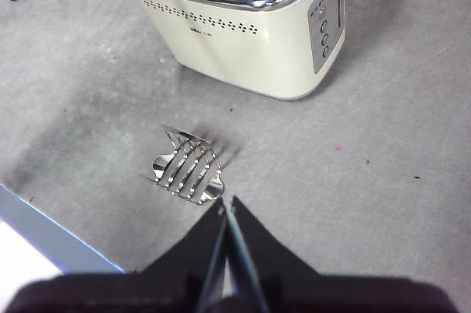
### How much more forward travel do the fingers need to be level with the rack at column 189, row 167 in cm? Roughly is fine. Answer in a sentence.
The forward distance from the fingertips along the gripper's axis to the rack at column 189, row 167 is 33 cm.

### how much sideways and how much vertical for the gripper to target the toaster at column 253, row 30
Use cm. Roughly is fine. Answer in a sentence.
Aiming the tool tip at the toaster at column 253, row 30 without moving forward requires 3 cm to the right and 4 cm up.

### How should I move, left or right, to get my gripper in line with the rack at column 189, row 167? Answer in a sentence.
To reach the rack at column 189, row 167, the hand has to go left.

